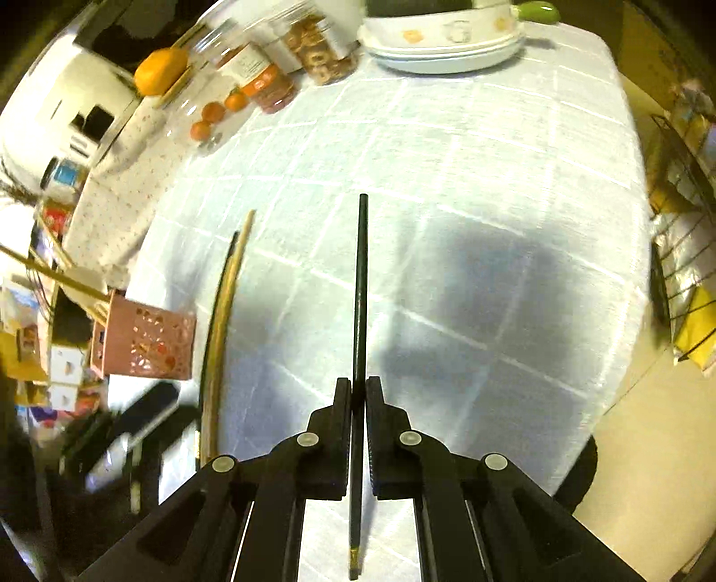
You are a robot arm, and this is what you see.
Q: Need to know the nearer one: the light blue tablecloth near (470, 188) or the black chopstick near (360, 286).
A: The black chopstick.
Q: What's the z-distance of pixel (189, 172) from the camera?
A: 13.2in.
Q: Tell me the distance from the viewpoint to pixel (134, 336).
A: 7.2in.
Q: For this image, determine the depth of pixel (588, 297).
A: 4.6in.
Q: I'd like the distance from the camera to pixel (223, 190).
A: 10.6in.
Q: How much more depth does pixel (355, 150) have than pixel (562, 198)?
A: 2.8in.
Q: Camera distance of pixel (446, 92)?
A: 6.8in.
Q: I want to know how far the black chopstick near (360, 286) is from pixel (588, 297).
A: 5.1in.
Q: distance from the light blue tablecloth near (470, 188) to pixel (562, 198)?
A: 2.5in.
